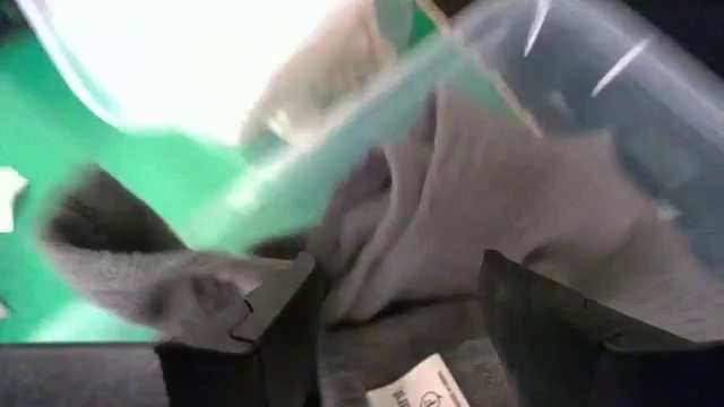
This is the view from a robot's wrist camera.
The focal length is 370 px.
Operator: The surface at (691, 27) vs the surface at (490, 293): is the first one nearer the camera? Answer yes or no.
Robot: no
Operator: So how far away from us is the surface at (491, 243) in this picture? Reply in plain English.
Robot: I'd estimate 5.0 inches.
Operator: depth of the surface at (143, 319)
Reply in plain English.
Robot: Estimated at 4.6 inches.
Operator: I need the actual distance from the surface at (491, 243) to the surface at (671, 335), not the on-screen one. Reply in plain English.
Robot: Close to 2.6 inches.
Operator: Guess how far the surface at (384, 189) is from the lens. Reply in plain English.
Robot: That's 4.9 inches.
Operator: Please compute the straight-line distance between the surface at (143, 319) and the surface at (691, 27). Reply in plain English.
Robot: roughly 16.1 inches
